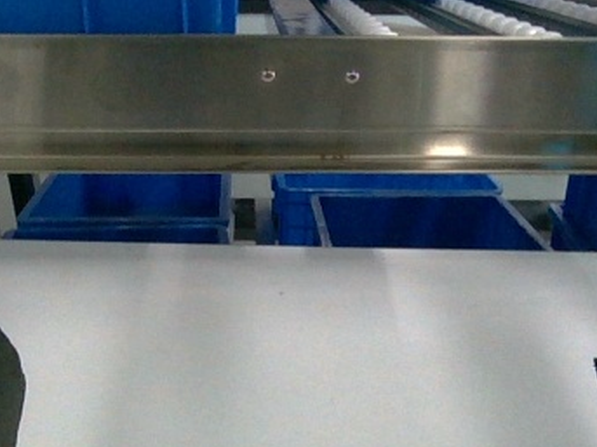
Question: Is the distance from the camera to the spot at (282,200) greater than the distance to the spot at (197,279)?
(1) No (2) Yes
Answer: (2) Yes

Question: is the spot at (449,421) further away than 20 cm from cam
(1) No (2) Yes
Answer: (2) Yes

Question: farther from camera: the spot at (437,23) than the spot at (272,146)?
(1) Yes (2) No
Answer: (1) Yes

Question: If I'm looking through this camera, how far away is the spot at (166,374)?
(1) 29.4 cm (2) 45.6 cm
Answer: (2) 45.6 cm

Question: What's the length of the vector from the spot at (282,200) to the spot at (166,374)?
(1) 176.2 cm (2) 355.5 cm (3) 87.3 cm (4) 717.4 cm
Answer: (3) 87.3 cm

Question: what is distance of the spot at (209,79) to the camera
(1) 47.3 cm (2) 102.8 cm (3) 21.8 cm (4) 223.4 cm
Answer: (1) 47.3 cm

